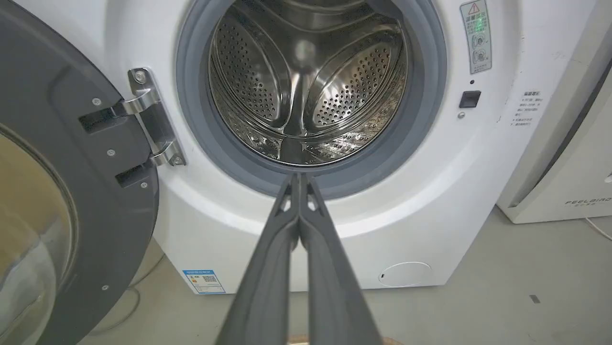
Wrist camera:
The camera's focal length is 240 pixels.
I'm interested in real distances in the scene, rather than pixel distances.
Checking: how far is pixel 258,206 from pixel 55,284?
I'd say 264 mm.
Compare the depth of pixel 480,33 and pixel 258,206. Which is farther?
It would be pixel 258,206.
How far away from the viewer does pixel 438,99 sit?
It's roughly 298 mm from the lens.
Tell me the distance between the camera and pixel 55,284.
Close to 201 mm.
